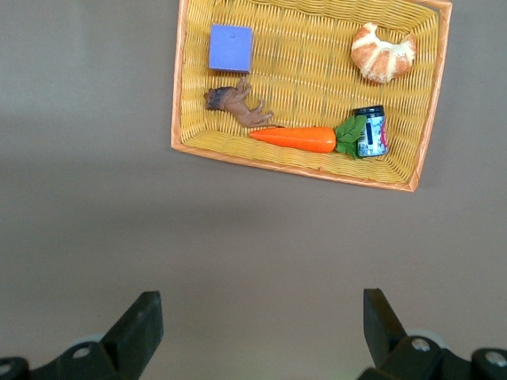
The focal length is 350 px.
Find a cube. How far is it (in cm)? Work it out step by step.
Position in the image: (232, 42)
Endpoints: (229, 70), (232, 26)
Size in the image = √((232 − 229)² + (70 − 26)²) = 44 px
True size ≈ 6.3 cm
Distance = focal length × true size / size in the image = 350 × 6.3 / 44 = 50.1 cm
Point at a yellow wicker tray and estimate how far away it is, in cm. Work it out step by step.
Position in the image: (304, 17)
Endpoints: (176, 52), (437, 96)
Size in the image = √((437 − 176)² + (96 − 52)²) = 265 px
True size ≈ 39.1 cm
Distance = focal length × true size / size in the image = 350 × 39.1 / 265 = 51.6 cm
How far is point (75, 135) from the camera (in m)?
0.598
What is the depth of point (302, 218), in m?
0.608
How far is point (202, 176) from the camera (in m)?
0.601
